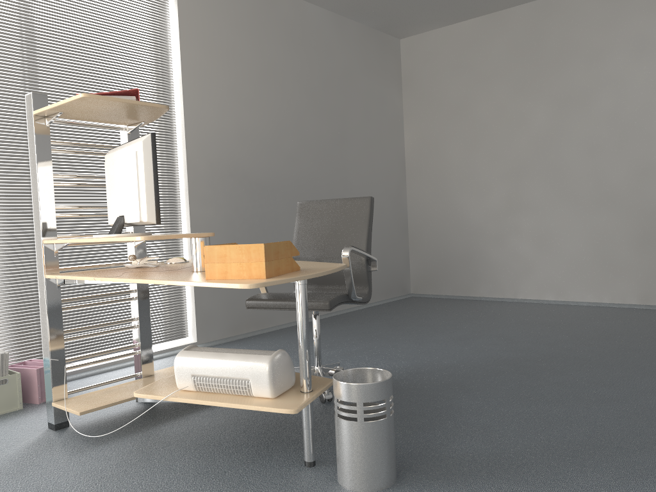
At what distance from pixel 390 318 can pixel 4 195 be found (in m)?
3.26

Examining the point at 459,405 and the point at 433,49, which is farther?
the point at 433,49

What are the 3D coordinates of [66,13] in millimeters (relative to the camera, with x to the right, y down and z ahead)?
(-1681, -1491, 3649)

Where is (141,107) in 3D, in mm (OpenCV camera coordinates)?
(-829, -616, 2522)

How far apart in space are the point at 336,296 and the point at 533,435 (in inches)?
41.9

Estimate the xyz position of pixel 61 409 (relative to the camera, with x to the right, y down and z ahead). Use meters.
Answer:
(-1.20, 0.74, 2.57)

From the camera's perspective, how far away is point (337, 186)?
5656 millimetres

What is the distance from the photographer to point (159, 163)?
4167mm

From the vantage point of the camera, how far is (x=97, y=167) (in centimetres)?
379

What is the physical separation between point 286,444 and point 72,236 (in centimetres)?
143

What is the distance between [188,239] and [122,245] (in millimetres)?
524

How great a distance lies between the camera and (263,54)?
489cm

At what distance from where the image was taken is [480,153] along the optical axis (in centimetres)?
605

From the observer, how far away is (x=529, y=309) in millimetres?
5386

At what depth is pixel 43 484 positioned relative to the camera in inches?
81.8

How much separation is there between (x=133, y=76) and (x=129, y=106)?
1699 millimetres

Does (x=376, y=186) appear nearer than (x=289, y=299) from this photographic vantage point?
No

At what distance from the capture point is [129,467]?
219cm

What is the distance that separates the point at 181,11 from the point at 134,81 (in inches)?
27.1

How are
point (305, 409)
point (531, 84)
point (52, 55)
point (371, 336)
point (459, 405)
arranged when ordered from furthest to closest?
point (531, 84) → point (371, 336) → point (52, 55) → point (459, 405) → point (305, 409)

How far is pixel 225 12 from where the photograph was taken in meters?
4.57

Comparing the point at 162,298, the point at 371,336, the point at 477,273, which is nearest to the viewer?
the point at 162,298

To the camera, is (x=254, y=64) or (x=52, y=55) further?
(x=254, y=64)
